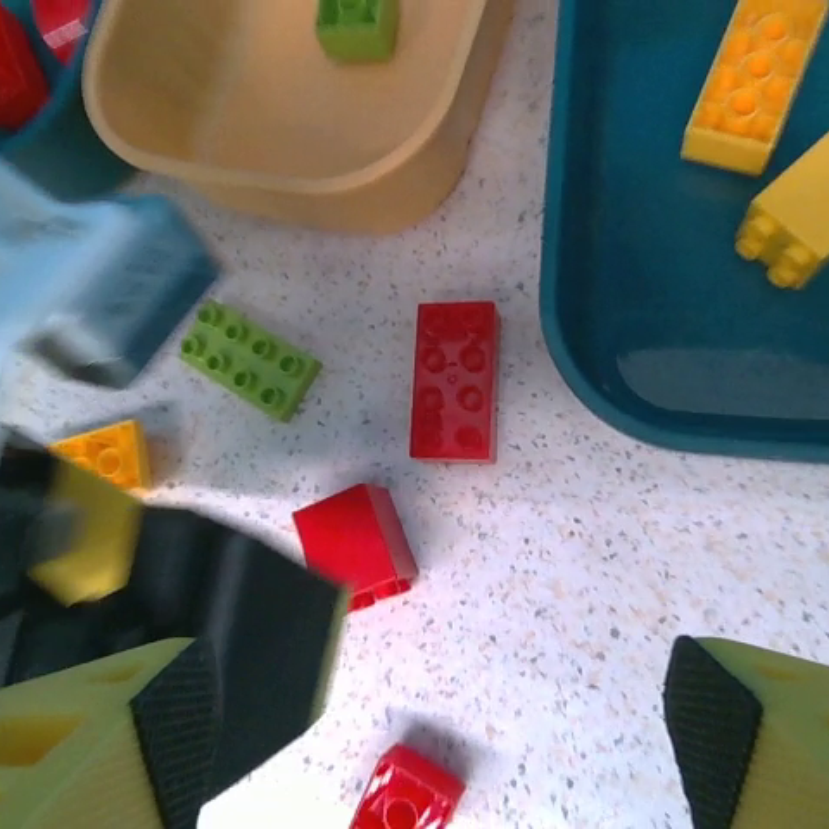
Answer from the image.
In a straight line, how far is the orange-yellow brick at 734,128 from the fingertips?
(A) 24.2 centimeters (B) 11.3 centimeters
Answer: A
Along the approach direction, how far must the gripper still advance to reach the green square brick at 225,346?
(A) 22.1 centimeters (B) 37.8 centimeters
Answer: A
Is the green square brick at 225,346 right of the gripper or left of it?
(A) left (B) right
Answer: A
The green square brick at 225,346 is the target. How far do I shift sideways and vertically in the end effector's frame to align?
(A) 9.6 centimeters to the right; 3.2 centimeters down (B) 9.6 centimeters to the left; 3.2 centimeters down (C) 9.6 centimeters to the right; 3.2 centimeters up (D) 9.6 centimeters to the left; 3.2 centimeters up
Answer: B
